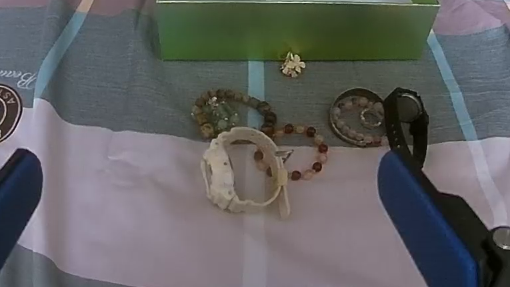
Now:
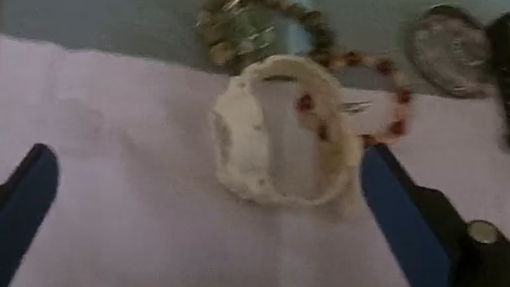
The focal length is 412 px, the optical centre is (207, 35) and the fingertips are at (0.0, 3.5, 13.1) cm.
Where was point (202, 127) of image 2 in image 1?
[197, 172]
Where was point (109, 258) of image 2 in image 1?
[147, 245]
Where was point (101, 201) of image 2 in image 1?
[142, 214]
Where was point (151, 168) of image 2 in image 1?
[169, 195]
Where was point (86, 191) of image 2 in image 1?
[132, 210]
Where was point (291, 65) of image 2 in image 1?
[246, 132]
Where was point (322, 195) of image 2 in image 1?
[267, 201]
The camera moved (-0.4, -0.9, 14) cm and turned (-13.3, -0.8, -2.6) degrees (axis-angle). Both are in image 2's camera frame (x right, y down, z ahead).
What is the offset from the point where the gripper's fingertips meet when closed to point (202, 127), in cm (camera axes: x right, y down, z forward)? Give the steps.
Same point in image 1: (197, 172)
Lens distortion: too large to triangulate
Depth ≈ 18.3 cm
Right of the camera = (x - centre x) · depth / focal length = (202 - 207) · 18.3 / 412 = -0.2 cm
Down from the camera = (y - centre y) · depth / focal length = (127 - 35) · 18.3 / 412 = 4.1 cm
Offset = (right, down, depth) - fingertips = (-0.2, 4.1, 18.3) - (0.0, 3.5, 13.1) = (-0.2, 0.6, 5.2) cm
If I closed now, would that point be between the fingertips? no
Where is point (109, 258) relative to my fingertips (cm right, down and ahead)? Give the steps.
Same point in image 1: (147, 245)
Lens distortion: large, but it mostly cancels out here
Corrected for the turn = (147, 245) rotated by (13.3, 0.8, 2.6) degrees = (151, 133)
Shift in y = 133 - 258 = -125 px
Pixels from centre = 133 - 35 = 98 px
Depth = (focal length · move down - pixels from centre · move ahead) / shift = (412 · (-0.9) - 98 · 14) / (-125) = (-370.8 - 1372) / (-125) = -1742.8 / (-125) = 13.9 cm
Right of the camera ≈ -3.8 cm
Down from the camera ≈ 8.6 cm
Offset = (right, down, depth) - fingertips = (-3.8, 8.6, 13.9) - (0.0, 3.5, 13.1) = (-3.8, 5.1, 0.8) cm
If I closed now, would that point be between the fingertips? no
